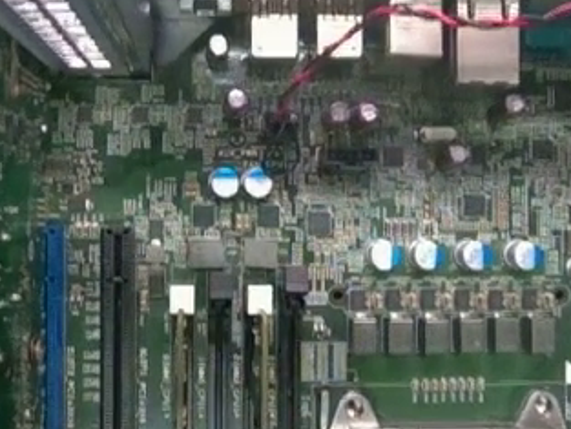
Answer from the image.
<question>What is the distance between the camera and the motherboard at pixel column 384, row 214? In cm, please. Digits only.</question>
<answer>21.5</answer>
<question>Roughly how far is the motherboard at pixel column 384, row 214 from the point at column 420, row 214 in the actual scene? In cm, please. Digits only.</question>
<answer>1.1</answer>
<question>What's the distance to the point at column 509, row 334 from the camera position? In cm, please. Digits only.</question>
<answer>21.3</answer>
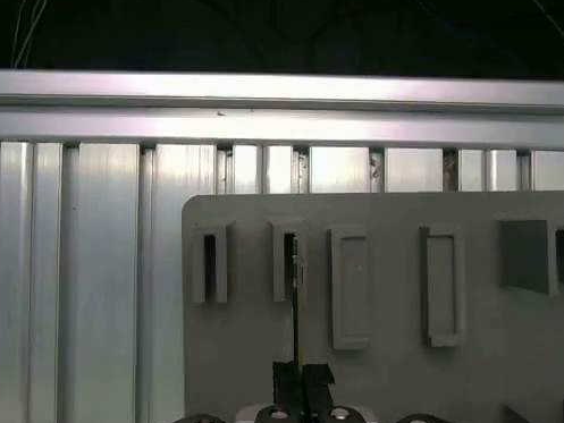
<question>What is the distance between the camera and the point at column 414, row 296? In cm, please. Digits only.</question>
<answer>22.8</answer>
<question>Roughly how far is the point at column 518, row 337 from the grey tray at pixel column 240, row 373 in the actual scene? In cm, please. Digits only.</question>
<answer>14.3</answer>
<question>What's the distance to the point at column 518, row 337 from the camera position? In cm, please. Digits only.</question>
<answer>23.1</answer>
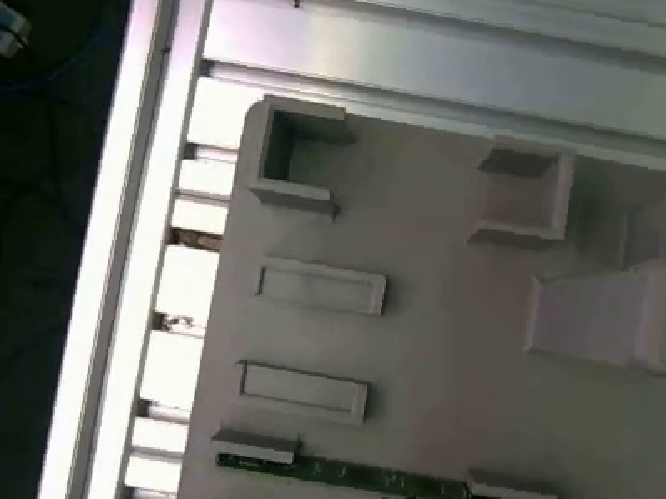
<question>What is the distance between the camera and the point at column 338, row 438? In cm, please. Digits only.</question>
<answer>29.0</answer>
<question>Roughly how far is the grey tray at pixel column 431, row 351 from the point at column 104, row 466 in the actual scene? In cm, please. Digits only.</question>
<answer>15.7</answer>
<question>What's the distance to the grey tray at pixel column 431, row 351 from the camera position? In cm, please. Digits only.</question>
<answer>29.1</answer>
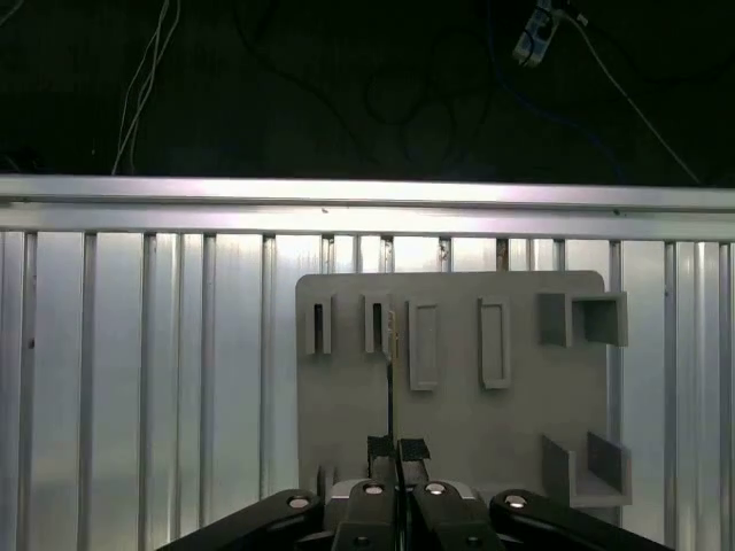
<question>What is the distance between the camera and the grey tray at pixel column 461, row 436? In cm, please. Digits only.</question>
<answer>30.0</answer>
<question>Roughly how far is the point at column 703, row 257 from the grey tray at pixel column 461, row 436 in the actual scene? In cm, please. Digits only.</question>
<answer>21.3</answer>
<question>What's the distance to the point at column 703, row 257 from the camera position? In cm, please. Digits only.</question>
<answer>31.7</answer>
